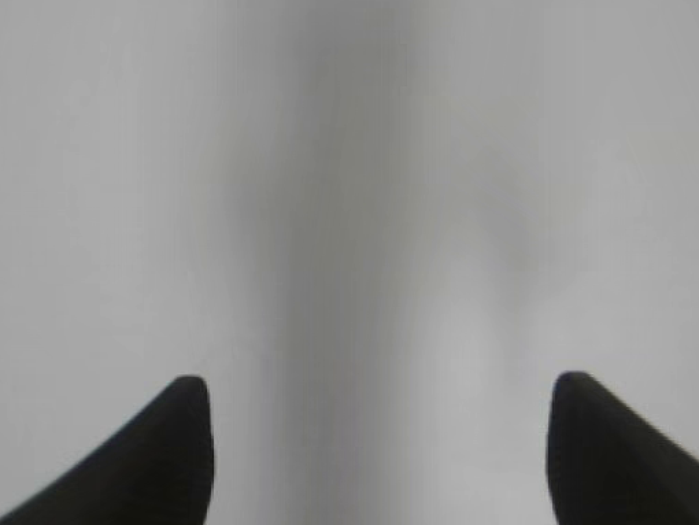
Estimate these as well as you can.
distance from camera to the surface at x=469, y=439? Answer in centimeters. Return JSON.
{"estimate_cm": 28.5}

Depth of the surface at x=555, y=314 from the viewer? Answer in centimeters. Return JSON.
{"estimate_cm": 27.5}

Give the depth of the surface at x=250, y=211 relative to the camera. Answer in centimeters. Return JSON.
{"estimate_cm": 28.9}

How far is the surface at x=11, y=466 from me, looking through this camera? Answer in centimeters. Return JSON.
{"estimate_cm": 31.6}

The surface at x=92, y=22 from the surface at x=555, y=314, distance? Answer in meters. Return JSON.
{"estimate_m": 0.232}

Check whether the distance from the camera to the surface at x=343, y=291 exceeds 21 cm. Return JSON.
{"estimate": true}

